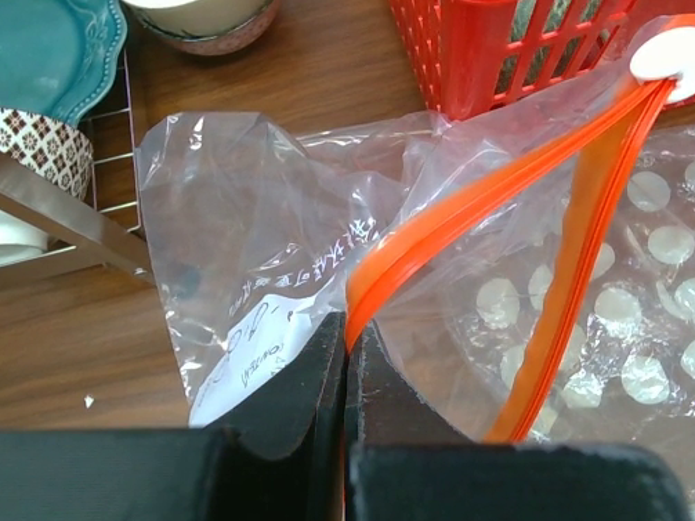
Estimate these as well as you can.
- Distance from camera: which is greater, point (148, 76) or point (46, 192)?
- point (148, 76)
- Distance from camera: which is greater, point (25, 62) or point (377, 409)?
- point (25, 62)
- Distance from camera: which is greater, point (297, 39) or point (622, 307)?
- point (297, 39)
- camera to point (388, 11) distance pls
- 41.8 centimeters
